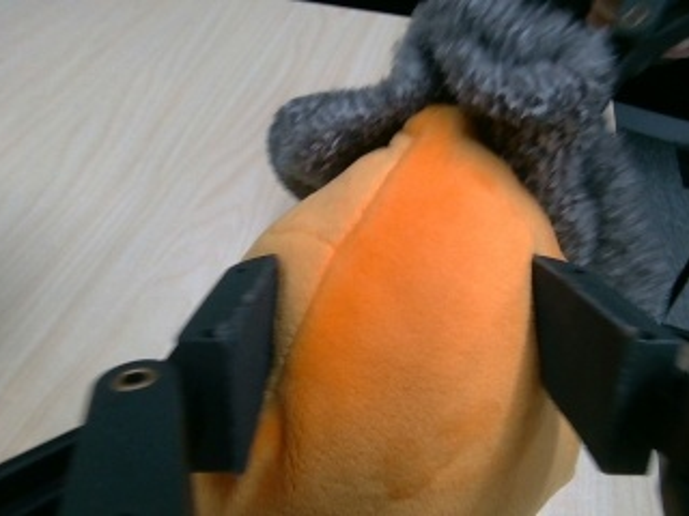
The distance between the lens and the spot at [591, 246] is 14.5 centimeters.
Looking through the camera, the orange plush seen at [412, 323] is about 8.0 centimeters away.
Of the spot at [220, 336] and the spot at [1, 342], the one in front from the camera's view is the spot at [220, 336].
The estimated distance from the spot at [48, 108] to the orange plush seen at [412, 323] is 37.0 centimeters.
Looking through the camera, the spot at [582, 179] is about 13.2 centimeters away.
